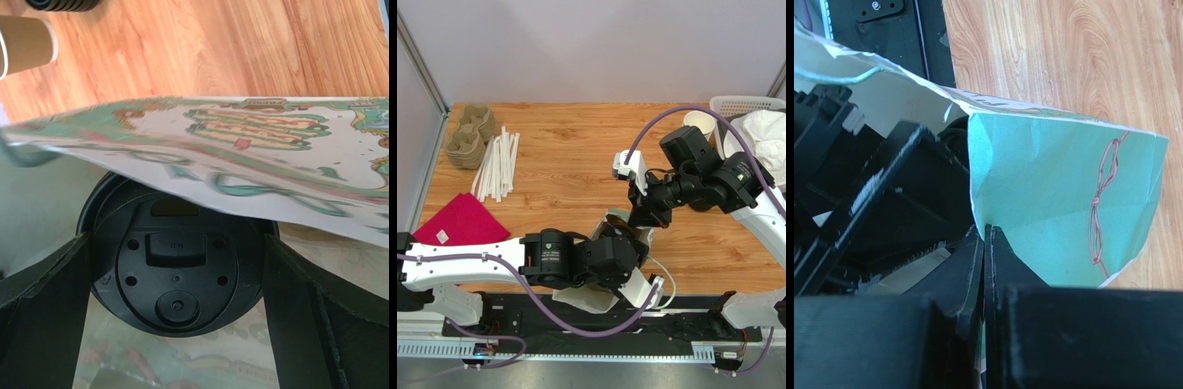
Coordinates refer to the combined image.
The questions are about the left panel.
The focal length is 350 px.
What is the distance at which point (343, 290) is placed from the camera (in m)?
0.09

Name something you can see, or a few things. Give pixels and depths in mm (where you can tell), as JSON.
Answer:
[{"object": "takeout coffee", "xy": [178, 275], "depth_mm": 136}, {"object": "printed paper bag", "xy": [317, 163]}]

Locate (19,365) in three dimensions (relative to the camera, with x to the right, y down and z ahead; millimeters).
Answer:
(-37, 36, 72)

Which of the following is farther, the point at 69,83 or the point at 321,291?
the point at 69,83

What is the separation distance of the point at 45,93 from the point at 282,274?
607mm

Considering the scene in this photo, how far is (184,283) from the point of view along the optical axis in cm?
13.6

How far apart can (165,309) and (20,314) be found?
0.07 m

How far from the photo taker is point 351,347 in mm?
68

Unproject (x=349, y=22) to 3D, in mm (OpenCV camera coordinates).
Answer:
(123, -136, 282)

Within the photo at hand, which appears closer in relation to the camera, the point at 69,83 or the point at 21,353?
the point at 21,353

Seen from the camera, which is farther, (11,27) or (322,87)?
(11,27)

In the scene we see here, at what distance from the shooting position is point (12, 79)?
2.156 feet

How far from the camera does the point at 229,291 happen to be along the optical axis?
138 millimetres

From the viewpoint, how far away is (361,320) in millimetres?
65

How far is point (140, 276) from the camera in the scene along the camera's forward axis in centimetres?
13.5

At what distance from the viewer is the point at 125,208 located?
5.07 inches

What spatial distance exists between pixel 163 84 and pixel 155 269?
336 mm

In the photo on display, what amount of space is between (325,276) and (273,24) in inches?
11.22
